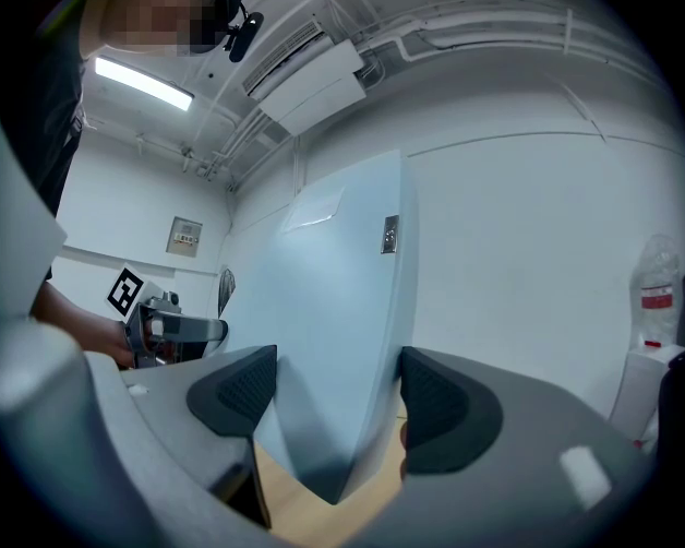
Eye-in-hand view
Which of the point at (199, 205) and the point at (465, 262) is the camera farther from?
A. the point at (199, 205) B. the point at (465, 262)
A
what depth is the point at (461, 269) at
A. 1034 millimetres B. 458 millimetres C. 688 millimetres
C
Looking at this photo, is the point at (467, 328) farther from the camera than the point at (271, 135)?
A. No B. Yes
A
